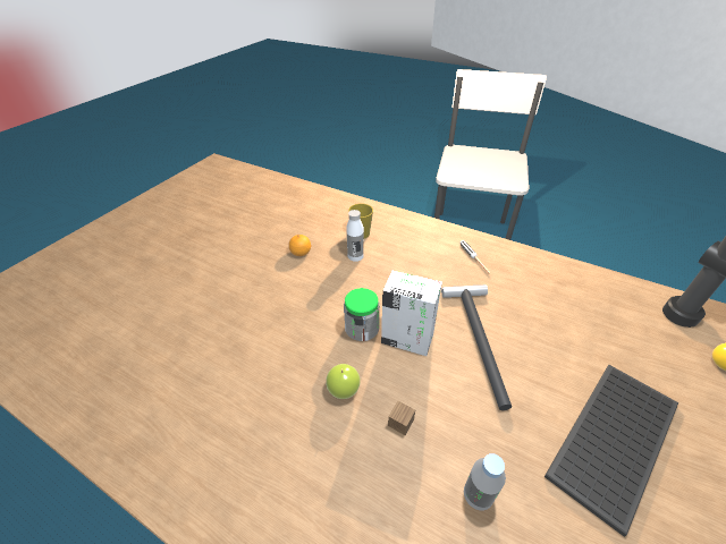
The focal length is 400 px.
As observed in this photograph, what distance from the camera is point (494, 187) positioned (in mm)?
1896

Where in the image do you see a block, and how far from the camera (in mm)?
(401, 417), 731 mm

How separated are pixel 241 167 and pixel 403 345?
1016 millimetres

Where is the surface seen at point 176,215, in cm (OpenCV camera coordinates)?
(-60.2, -18.1, 128.5)

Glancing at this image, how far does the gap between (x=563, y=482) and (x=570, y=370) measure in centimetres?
24.9

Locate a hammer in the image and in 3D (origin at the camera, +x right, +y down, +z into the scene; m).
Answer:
[481, 339], at (0.260, 0.148, 0.874)

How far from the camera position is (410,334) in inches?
33.24

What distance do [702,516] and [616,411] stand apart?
0.183m

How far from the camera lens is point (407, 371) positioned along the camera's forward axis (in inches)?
33.32

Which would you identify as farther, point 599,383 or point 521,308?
point 521,308

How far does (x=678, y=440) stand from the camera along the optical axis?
73.0cm

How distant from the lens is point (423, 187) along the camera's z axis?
2775 millimetres

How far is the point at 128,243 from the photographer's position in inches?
46.61

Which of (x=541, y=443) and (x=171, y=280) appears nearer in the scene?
(x=541, y=443)

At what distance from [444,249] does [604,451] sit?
611mm

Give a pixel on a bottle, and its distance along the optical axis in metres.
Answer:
(484, 482), 0.591 metres

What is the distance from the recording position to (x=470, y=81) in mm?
1979

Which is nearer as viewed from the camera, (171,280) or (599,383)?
(599,383)

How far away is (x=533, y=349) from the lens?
2.894ft

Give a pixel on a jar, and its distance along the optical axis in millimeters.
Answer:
[362, 314], 842 millimeters

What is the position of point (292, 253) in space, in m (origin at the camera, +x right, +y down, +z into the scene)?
(-0.197, -0.052, 1.109)
